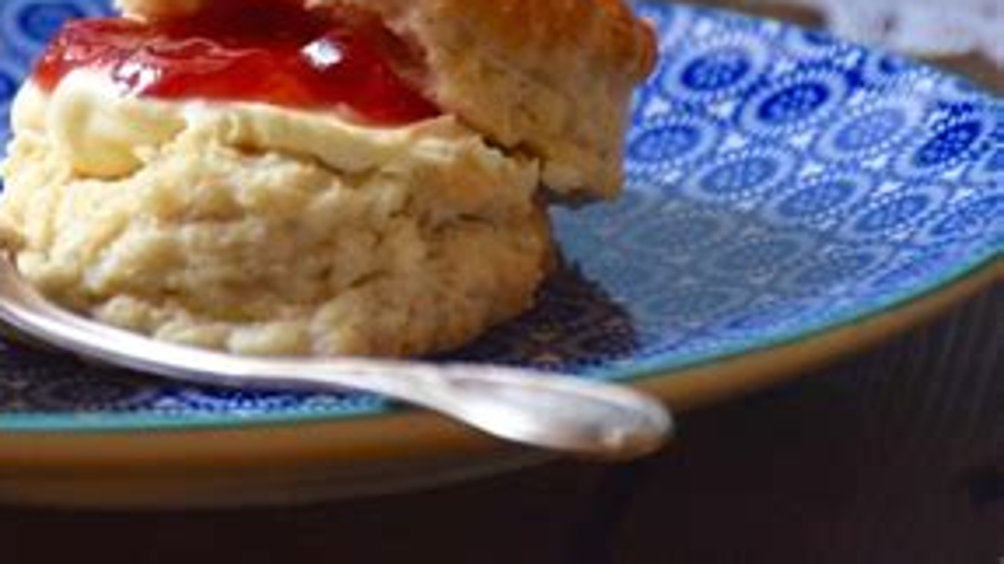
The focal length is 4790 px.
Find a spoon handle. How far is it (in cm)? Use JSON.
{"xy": [404, 383], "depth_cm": 55.7}
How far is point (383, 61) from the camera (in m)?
0.62
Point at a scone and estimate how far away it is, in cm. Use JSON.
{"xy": [316, 110], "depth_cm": 60.9}
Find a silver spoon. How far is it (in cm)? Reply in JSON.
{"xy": [26, 310], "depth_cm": 60.3}
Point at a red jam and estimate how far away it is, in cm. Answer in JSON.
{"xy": [243, 61], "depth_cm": 61.5}
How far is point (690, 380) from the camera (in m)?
0.56
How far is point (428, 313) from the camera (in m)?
0.60
